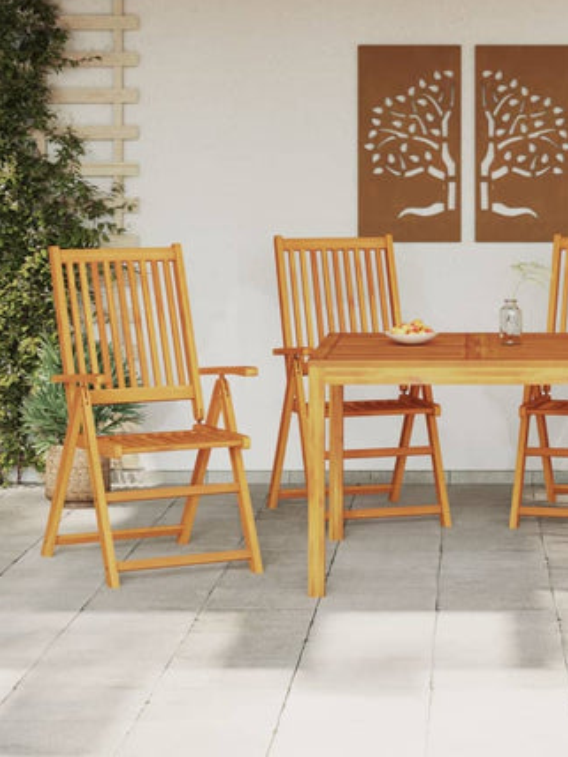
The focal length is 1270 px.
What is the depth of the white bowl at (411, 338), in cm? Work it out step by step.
Edges: (385, 335), (437, 335)
Actual size: about 20.3 cm
Size in pixels = 437 - 385 = 52 px
Distance from the camera = focal length * actual size / size in pixels = 1270 * 20.3 / 52 = 495.8 cm
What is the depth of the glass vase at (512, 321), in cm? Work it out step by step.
Edges: (510, 298), (510, 345)
Actual size: about 18.2 cm
Size in pixels = 345 - 298 = 47 px
Distance from the camera = focal length * actual size / size in pixels = 1270 * 18.2 / 47 = 491.8 cm
